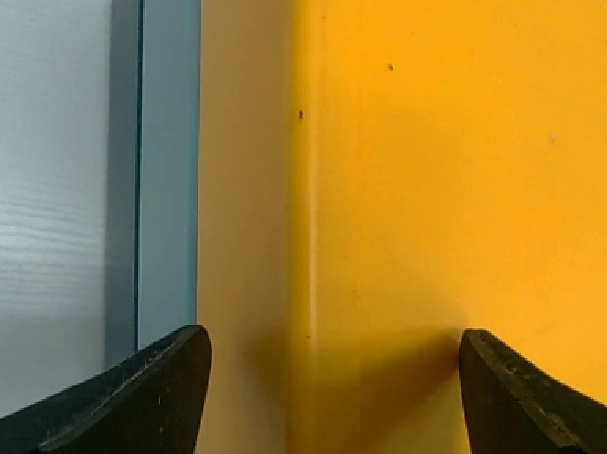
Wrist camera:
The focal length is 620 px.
Q: What's the range from the camera to the spot at [411, 407]? Use cm.
A: The camera is 13.3 cm from the spot at [411, 407].
Q: From the camera, how far is the spot at [60, 333]? Use cm.
A: 32.0 cm from the camera.
Q: How much distance separates the camera from the spot at [117, 451]? Use cm.
A: Approximately 9.7 cm.
Q: Is the spot at [323, 201] nearer than 28 cm to the camera or not?
A: yes
Q: How far would I have to move to get from the spot at [411, 407] to the spot at [246, 269] in a straight line? Use cm.
A: Estimated: 4.9 cm.
